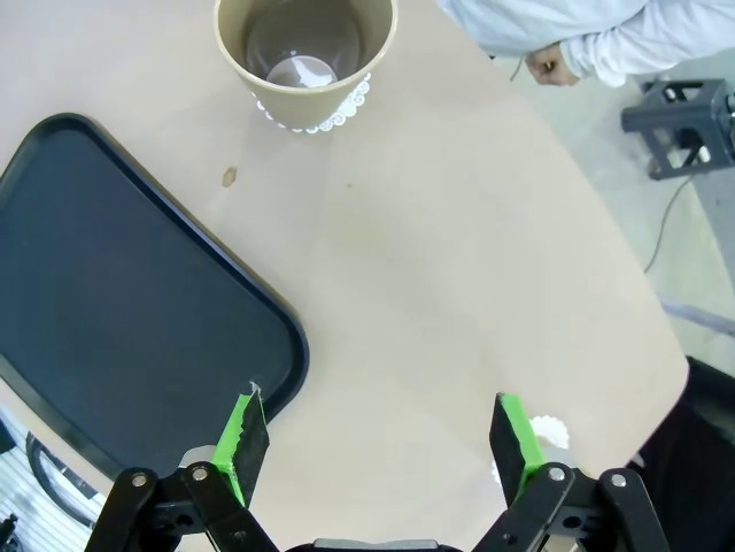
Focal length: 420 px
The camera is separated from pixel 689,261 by 58.4 in.
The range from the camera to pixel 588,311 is 15.7 in.
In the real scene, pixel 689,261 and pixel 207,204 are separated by 76.8 in, point to point.
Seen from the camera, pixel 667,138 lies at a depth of 51.9 in.
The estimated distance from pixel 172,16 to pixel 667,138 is 69.7 in.
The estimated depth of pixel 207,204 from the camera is 12.5 in.
